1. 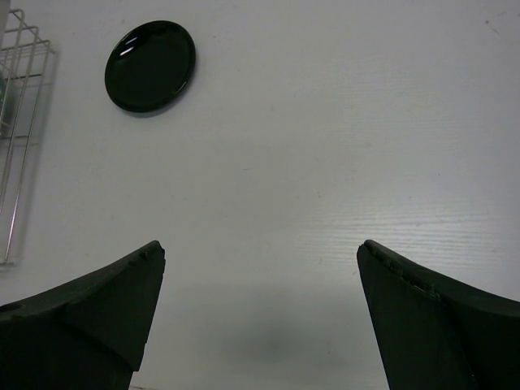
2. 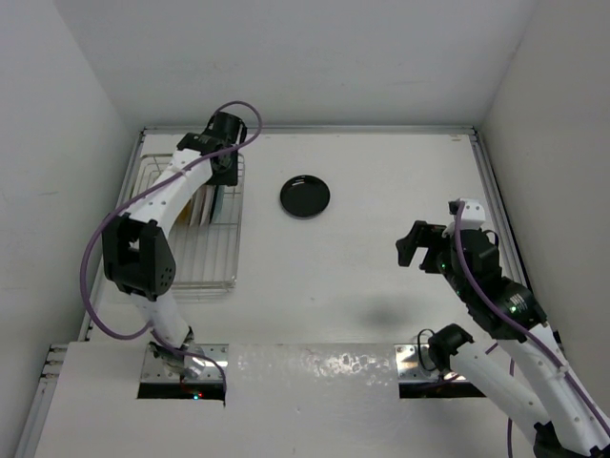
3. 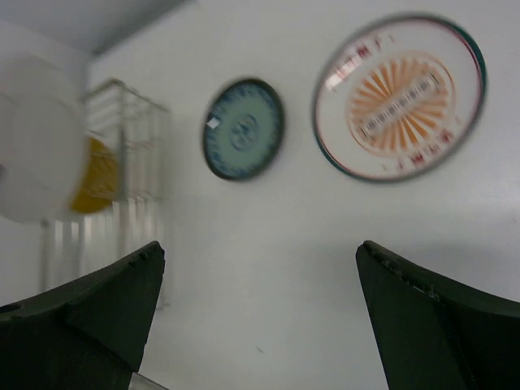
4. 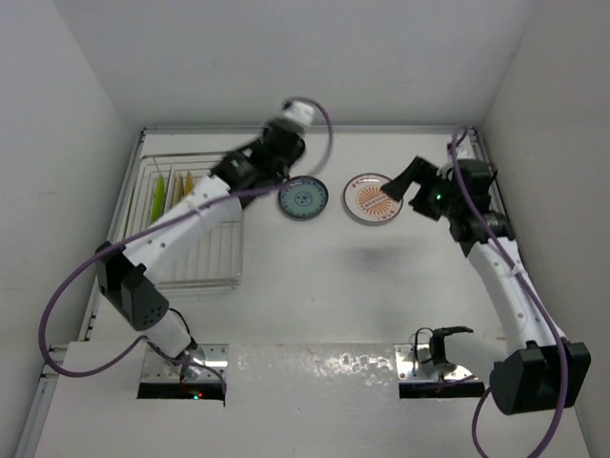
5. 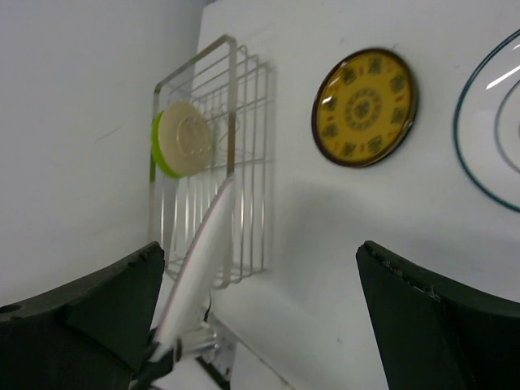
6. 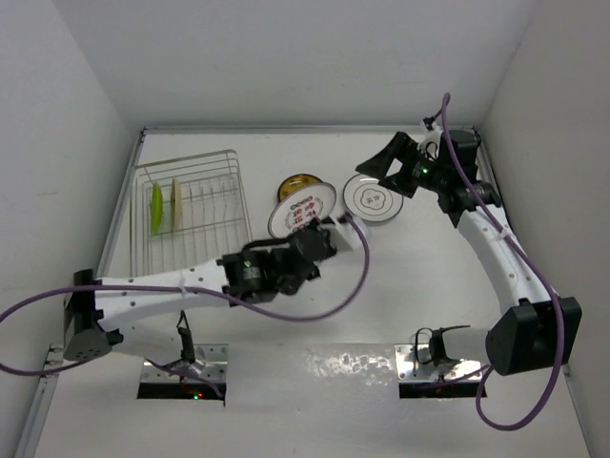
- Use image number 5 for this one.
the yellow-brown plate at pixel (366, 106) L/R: right
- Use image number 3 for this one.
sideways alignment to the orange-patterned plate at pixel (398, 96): right: 15.6 centimeters
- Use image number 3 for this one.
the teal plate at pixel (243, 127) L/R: left
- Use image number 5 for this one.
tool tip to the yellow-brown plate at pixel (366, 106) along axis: 27.6 centimeters
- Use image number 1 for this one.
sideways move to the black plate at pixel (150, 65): left: 15.5 centimeters
